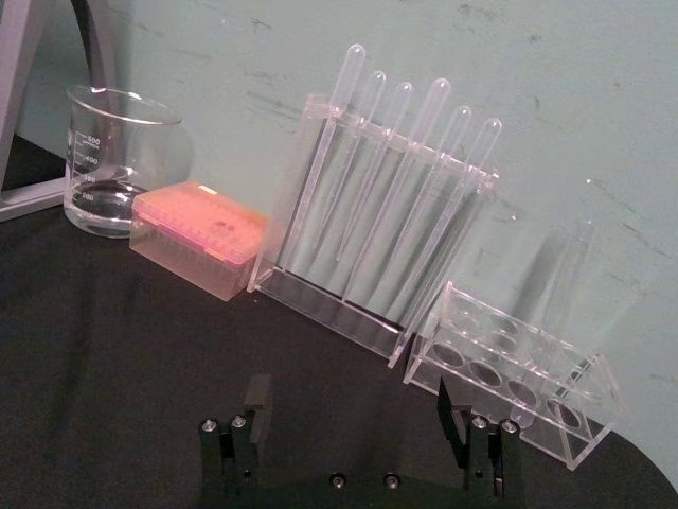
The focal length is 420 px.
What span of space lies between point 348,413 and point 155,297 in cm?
18.1

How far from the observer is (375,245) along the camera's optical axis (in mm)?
413

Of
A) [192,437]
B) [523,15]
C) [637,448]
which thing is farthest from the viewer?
[637,448]

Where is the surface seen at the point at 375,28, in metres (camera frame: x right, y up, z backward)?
(0.033, 0.188, -0.345)

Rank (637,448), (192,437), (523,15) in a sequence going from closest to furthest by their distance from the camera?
(192,437)
(523,15)
(637,448)

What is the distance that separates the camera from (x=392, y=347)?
1.290ft

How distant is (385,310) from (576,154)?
0.733 feet

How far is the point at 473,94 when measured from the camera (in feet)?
1.115

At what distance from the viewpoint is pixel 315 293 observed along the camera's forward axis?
427 millimetres

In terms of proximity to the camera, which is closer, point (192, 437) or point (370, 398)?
point (192, 437)

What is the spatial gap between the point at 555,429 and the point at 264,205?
13.54 inches

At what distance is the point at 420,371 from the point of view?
36.4cm

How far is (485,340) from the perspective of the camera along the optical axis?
0.368 meters

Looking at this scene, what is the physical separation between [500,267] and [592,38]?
0.192m

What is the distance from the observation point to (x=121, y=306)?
320 millimetres

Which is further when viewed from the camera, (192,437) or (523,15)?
(523,15)

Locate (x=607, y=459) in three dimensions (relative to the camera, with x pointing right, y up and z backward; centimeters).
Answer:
(23.8, -18.0, -36.2)

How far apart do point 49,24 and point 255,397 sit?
1.649 ft

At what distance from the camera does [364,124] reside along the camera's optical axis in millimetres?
334

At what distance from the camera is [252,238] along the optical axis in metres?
0.380

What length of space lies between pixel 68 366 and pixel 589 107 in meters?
0.412

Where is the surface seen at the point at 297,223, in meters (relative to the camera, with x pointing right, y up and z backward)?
(-0.040, 0.032, -0.428)

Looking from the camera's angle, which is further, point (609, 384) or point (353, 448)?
point (609, 384)
